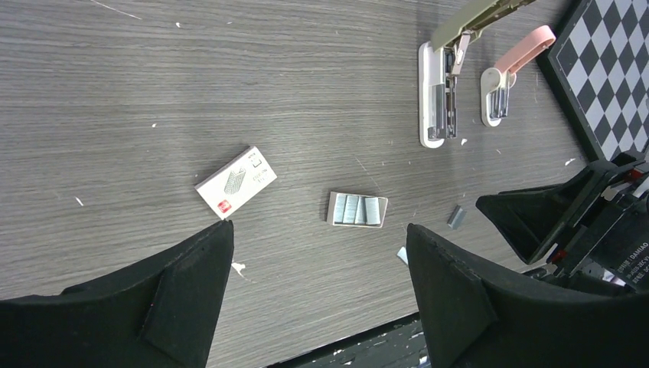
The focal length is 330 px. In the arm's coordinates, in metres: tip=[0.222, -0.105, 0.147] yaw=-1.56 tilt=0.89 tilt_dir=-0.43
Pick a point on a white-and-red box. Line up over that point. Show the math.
White-and-red box: at (246, 175)
Spot straight below the gripper: (248, 195)
Error right in the picture ≈ -0.002 m
Error up in the picture ≈ 0.016 m
Picture right, in the arm's axes = (cos(yaw), sin(yaw)) = (cos(-1.56), sin(-1.56)) = (0.011, -1.000)
Picture up, in the arm's axes = (-sin(yaw), cos(yaw)) = (1.000, 0.011)
Move = error right · picture right + error up · picture up = -0.002 · (0.011, -1.000) + 0.016 · (1.000, 0.011) = (0.016, 0.002) m
New position = tip + move = (0.222, -0.105) + (0.016, 0.002) = (0.238, -0.103) m
Length of the move = √(0.016² + 0.002²) = 0.016 m
Already lined up (within 0.02 m)? 0.016 < 0.02, so yes
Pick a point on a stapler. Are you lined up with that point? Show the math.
Stapler: at (442, 51)
Spot straight below the gripper: (248, 195)
Error right in the picture ≈ 0.180 m
Error up in the picture ≈ 0.128 m
Picture right, in the arm's axes = (cos(yaw), sin(yaw)) = (cos(-1.56), sin(-1.56)) = (0.011, -1.000)
Picture up, in the arm's axes = (-sin(yaw), cos(yaw)) = (1.000, 0.011)
Move = error right · picture right + error up · picture up = 0.180 · (0.011, -1.000) + 0.128 · (1.000, 0.011) = (0.130, -0.179) m
New position = tip + move = (0.222, -0.105) + (0.130, -0.179) = (0.352, -0.284) m
Length of the move = √(0.130² + (-0.179)²) = 0.221 m
Lined up (within 0.02 m)? 0.221 ≥ 0.02, so no
